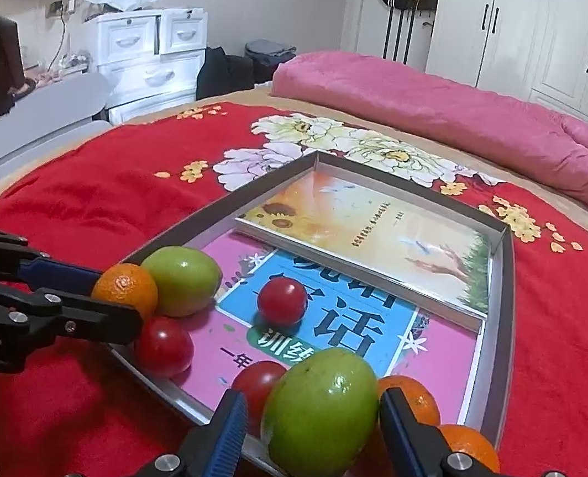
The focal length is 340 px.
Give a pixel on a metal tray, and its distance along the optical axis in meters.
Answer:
(503,309), 0.201 meters

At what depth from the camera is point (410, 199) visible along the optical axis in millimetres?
335

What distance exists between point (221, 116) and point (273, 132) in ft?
0.450

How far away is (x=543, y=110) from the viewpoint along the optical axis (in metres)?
0.862

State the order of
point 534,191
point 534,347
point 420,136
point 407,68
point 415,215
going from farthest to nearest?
point 407,68 → point 420,136 → point 534,191 → point 415,215 → point 534,347

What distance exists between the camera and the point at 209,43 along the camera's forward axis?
1.839 m

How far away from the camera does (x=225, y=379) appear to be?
0.160m

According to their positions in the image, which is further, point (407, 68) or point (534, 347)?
point (407, 68)

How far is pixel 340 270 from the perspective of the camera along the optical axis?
0.239 meters

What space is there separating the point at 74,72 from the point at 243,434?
1.460 meters

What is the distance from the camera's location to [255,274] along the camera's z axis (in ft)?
0.765

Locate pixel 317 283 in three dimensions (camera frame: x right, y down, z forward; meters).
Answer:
(0.016, 0.031, 0.229)

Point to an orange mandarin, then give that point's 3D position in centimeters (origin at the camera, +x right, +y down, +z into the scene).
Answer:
(124, 287), at (-8.2, 2.0, 14.9)

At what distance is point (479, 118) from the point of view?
1.964ft

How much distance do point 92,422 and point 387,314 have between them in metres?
0.188

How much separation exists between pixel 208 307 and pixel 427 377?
0.139 m

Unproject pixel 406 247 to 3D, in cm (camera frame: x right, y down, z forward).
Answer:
(9.1, 0.5, 26.5)

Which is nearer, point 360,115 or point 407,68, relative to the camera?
point 360,115

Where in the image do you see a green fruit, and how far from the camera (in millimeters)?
(185, 279), 177 millimeters

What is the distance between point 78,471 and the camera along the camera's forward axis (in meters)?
0.110
